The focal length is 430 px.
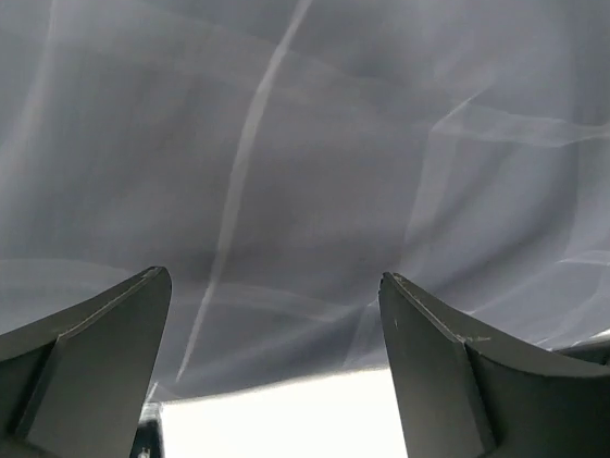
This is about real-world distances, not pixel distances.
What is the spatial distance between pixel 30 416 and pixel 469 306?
0.204 m

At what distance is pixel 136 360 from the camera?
4.58 inches

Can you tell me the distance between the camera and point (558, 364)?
71mm

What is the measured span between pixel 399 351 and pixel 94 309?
82 millimetres

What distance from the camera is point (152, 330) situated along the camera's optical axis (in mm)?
130

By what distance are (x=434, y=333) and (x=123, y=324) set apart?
76 millimetres

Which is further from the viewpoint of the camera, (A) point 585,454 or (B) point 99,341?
(B) point 99,341

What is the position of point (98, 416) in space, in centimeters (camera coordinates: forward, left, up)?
(9.3, 4.7, -4.2)

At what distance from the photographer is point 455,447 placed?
0.267ft

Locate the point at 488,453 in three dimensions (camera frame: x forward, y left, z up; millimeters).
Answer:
(69, -30, -36)

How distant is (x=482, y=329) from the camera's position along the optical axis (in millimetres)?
93

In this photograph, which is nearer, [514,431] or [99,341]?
[514,431]

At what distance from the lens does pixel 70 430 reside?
81 mm

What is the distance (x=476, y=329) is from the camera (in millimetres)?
92

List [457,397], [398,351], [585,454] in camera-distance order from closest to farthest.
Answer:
1. [585,454]
2. [457,397]
3. [398,351]

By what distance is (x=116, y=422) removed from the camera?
4.06 inches

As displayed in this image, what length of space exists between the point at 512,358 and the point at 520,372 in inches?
0.54

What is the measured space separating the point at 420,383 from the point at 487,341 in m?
0.024

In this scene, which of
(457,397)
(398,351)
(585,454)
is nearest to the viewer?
(585,454)

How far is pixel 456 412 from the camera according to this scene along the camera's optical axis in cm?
8.1

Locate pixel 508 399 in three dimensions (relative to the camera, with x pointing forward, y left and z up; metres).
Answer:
(0.062, -0.030, -0.025)

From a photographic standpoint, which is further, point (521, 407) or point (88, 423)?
point (88, 423)

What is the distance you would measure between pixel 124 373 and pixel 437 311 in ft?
0.265
